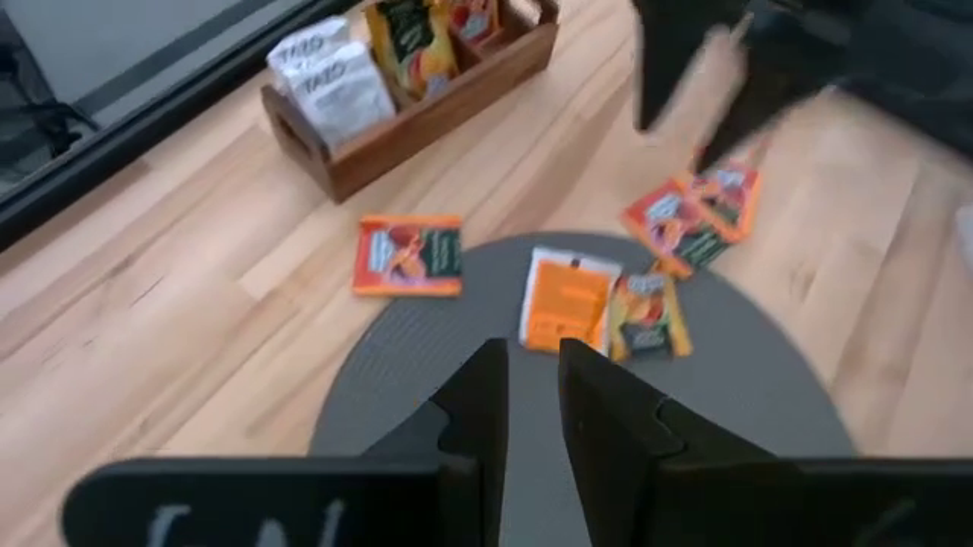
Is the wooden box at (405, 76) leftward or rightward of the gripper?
Left.
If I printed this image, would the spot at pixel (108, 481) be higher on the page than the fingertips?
No.
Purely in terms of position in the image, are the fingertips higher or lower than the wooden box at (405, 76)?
Lower.
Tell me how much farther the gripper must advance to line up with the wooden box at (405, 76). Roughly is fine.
12 inches.
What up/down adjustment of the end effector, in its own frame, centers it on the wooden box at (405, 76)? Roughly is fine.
Up 3 inches.
